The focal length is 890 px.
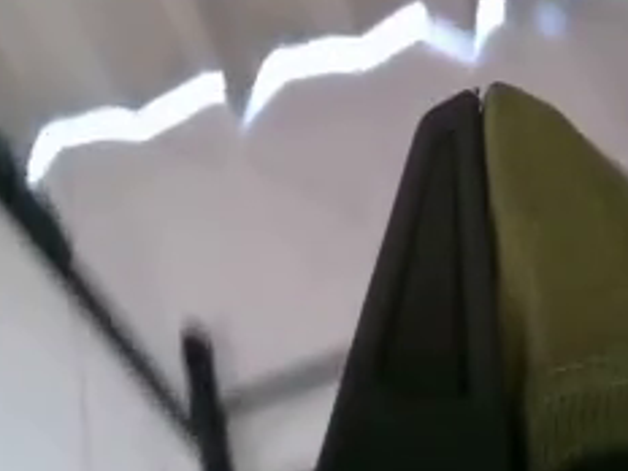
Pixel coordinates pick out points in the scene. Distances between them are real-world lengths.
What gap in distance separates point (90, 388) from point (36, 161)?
45.5 cm

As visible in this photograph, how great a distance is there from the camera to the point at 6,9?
1.34 meters

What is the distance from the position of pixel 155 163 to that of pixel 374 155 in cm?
36.7

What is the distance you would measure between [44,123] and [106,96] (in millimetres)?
114

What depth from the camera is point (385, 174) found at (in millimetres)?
1363

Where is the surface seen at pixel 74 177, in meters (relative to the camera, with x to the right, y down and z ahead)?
(-0.388, -0.100, 1.499)

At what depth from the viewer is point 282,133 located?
1.47 meters

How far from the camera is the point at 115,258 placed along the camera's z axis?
4.542ft

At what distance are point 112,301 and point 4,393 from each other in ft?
0.61

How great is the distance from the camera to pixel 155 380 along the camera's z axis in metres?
0.96

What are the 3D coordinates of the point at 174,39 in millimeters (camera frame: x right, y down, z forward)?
(-223, -324, 1448)

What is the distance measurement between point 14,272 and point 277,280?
414mm

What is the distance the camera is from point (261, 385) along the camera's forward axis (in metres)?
1.20

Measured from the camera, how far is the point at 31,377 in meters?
1.28

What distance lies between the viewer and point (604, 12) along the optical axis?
4.883 feet

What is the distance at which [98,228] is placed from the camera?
1428 millimetres

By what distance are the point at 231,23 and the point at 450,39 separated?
0.38 meters

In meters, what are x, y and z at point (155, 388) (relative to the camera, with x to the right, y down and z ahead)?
(-0.161, 0.158, 0.967)
